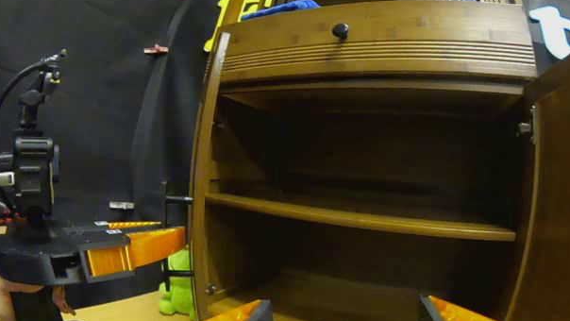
Is distance camera to the spot at pixel (x=275, y=269) smaller than 2000mm? Answer yes or no.
yes
Is the spot at pixel (x=265, y=101) less than 360mm out from the lens? Answer yes or no.
no
How far does the spot at pixel (x=118, y=99) lie from the point of view of this shot?
about 1017mm
Is the spot at pixel (x=362, y=195) more remote from the camera than the spot at pixel (x=507, y=95)? Answer yes or no.
yes
What's the range from the camera to the spot at pixel (x=345, y=272)?
about 760mm
What's the z-distance of the spot at pixel (x=364, y=274) from the camera?
about 736mm
What is the true 3D distance from the spot at pixel (x=362, y=195) to the spot at pixel (x=507, y=95)?
about 490mm
